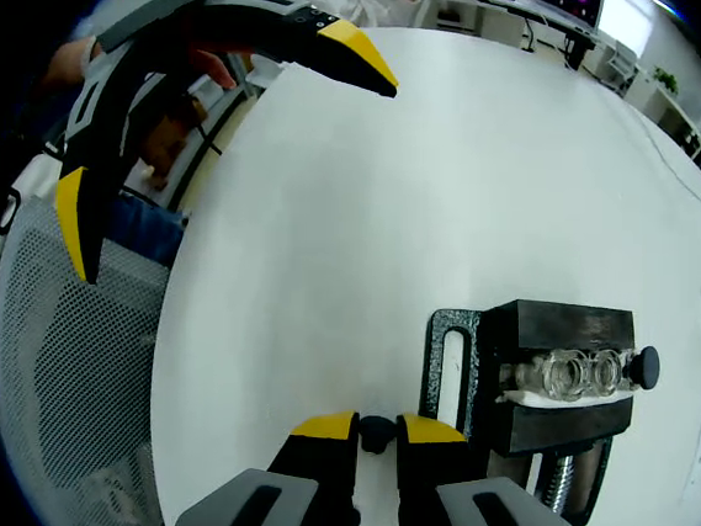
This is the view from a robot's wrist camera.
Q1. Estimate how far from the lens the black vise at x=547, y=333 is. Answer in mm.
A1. About 77 mm.

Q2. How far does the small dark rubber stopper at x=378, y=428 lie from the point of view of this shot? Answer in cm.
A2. About 10.3 cm.

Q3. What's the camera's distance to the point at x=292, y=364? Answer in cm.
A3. About 12.9 cm.

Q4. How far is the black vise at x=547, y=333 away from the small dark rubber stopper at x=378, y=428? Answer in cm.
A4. About 8.6 cm.

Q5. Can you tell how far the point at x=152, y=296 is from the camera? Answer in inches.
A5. About 6.3 in.

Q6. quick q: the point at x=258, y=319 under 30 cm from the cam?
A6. Yes.

